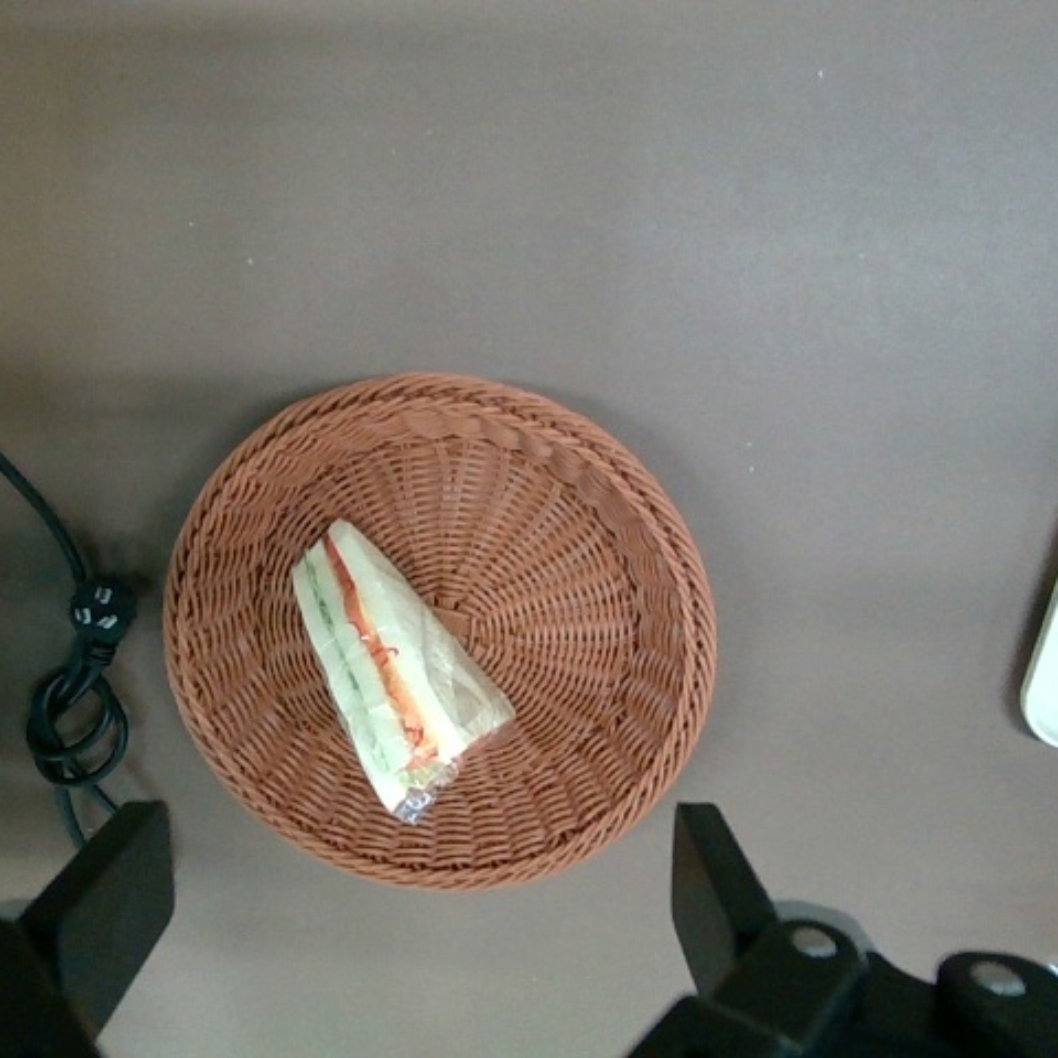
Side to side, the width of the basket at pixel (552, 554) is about 29.1cm.
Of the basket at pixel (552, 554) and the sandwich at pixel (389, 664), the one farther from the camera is the basket.
